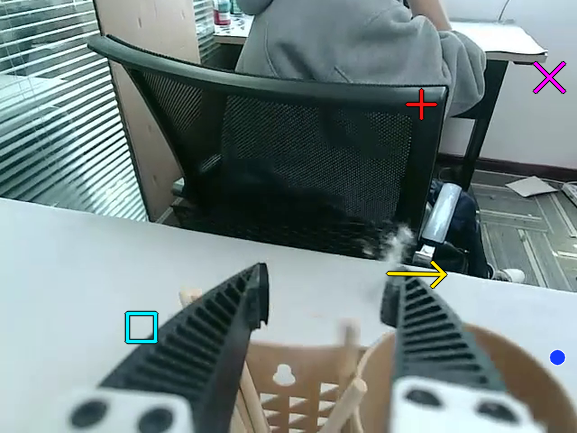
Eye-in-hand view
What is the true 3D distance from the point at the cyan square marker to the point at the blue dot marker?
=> 15.0 in
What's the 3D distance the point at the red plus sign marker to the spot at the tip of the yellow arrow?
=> 7.3 in
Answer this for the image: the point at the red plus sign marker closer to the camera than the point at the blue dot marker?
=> no
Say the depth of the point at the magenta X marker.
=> 71.1 in
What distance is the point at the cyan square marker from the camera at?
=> 15.6 in
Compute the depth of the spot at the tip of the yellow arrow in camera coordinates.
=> 17.6 in
